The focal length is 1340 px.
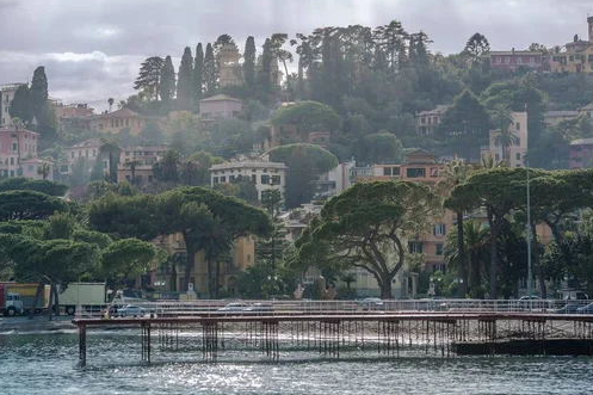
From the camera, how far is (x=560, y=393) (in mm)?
75146

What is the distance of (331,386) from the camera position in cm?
7877

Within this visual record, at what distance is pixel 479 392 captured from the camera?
249 ft

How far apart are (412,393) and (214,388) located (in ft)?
38.9

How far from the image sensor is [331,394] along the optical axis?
75.5 metres

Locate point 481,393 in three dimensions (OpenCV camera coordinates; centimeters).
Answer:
(1038, 1099, 7527)

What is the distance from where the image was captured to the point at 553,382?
7965cm

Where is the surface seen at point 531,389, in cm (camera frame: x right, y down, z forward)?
(1346, 1100, 7677)

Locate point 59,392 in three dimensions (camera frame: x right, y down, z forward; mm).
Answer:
(-13782, 11290, 77821)

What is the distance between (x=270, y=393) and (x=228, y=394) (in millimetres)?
2378

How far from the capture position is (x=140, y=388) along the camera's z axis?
78761mm

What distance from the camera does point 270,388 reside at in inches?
3081

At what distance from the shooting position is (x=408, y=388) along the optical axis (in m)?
77.3

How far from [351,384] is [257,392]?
600 cm

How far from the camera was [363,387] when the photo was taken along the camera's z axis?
78.3 meters
